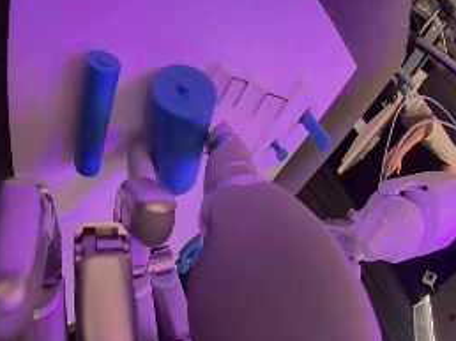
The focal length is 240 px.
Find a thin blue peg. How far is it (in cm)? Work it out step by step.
Location: (98, 110)
Endpoints: (87, 176), (104, 52)
Span in pixels = sqrt((104 - 87)^2 + (176 - 52)^2) = 125 px
Real span: about 5.0 cm
Depth = focal length * real span / span in pixels = 240 * 5.0 / 125 = 9.6 cm
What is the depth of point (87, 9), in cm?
7.2
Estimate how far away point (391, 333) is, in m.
1.413
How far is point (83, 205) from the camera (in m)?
0.149
